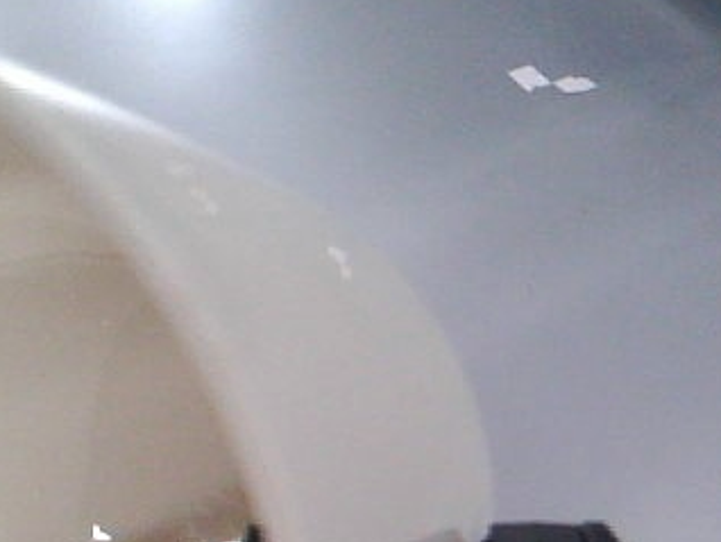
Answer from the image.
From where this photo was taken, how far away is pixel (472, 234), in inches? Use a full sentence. Pixel (472, 234) sits 63.0 in from the camera.
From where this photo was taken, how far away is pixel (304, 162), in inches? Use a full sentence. Pixel (304, 162) sits 69.2 in from the camera.
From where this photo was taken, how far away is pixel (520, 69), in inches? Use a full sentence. Pixel (520, 69) sits 74.5 in from the camera.
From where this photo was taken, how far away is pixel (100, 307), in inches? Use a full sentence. Pixel (100, 307) sits 7.2 in from the camera.
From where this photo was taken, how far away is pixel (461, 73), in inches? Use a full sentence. Pixel (461, 73) sits 74.7 in from the camera.
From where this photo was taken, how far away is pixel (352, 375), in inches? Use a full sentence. Pixel (352, 375) sits 4.9 in from the camera.
